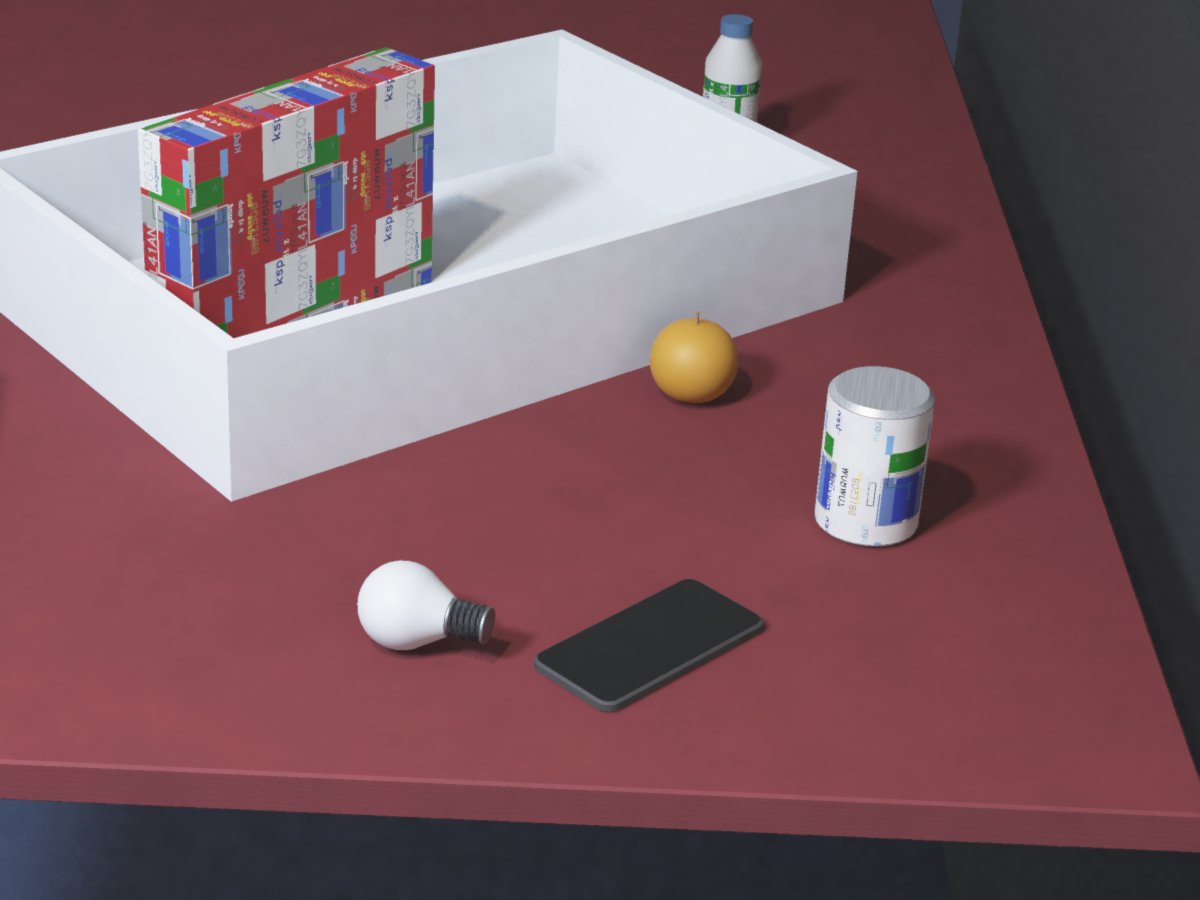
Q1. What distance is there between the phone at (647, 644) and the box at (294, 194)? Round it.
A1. I'd say 0.5 meters.

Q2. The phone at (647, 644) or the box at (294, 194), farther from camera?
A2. The box is the farther one.

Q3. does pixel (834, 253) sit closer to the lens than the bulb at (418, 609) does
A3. No.

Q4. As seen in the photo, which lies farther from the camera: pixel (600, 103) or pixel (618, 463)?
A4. That's pixel (600, 103).

